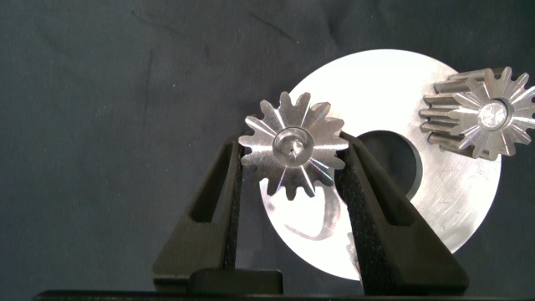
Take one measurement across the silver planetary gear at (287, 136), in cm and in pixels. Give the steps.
Physical size ≈ 4.2 cm
Edges: (260, 104), (329, 185)
Size in pixels = √((329 − 260)² + (185 − 104)²) = 106 px
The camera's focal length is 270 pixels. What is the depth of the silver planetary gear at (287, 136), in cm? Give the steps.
Distance = focal length × physical size ÷ size in pixels = 270 × 4.2 ÷ 106 = 10.7 cm
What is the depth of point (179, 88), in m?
0.157
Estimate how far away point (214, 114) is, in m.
0.159
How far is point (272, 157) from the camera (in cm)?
10.6
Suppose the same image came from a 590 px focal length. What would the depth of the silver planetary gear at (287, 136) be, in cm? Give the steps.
Distance = focal length × physical size ÷ size in pixels = 590 × 4.2 ÷ 106 = 23.4 cm
